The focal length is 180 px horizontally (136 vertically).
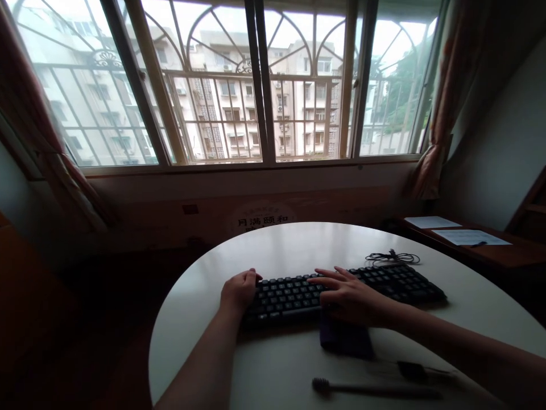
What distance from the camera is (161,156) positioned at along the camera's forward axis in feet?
4.274

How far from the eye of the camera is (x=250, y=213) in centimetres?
152.2

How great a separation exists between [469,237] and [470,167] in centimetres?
94.0

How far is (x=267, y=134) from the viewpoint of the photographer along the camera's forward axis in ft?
4.278

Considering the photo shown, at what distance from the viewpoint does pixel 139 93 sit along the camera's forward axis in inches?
43.39

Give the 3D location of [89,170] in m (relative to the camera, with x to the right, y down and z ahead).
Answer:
(-1.203, -0.302, 1.266)

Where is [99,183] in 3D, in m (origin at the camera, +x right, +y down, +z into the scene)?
(-1.131, -0.183, 1.250)

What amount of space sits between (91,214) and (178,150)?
0.786 meters

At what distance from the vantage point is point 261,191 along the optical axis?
1.476m

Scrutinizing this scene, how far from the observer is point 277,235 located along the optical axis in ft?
6.579

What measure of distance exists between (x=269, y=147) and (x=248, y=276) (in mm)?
1217

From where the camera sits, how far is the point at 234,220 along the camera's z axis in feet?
5.066

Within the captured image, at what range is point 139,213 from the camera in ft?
4.439

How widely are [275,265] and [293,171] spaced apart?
1.281m

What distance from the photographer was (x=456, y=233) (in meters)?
1.130

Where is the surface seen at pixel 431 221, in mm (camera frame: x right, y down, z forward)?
(1210, 165, 1326)

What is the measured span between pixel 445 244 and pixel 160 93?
7.101ft
